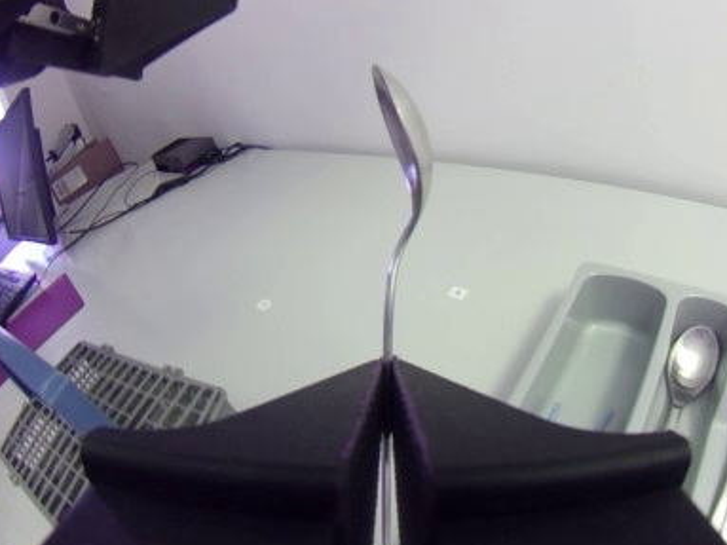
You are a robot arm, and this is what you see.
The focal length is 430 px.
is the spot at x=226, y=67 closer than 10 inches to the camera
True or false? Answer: false
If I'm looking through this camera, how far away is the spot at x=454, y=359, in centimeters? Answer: About 37.3 centimeters.
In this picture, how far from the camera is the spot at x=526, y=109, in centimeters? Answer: I'd say 54.1 centimeters.
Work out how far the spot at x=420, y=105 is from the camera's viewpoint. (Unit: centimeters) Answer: I'd say 65.5 centimeters.
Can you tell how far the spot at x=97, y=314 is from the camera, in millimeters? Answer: Approximately 632 millimeters.
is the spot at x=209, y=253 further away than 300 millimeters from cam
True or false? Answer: true
